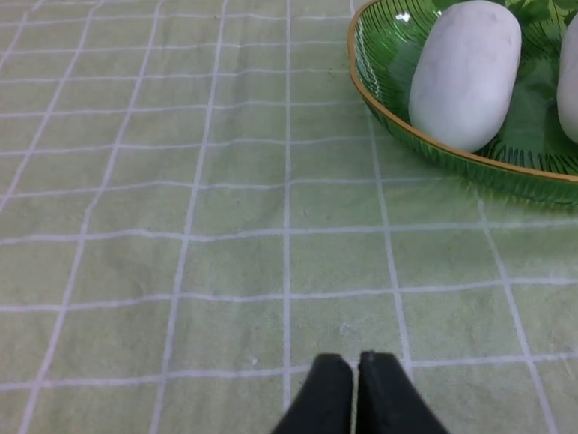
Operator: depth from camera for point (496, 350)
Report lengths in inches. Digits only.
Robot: 10.5
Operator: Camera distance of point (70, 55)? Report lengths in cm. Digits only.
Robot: 47.1
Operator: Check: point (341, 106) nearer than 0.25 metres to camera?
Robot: Nope
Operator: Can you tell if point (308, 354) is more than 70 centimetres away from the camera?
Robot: Nope
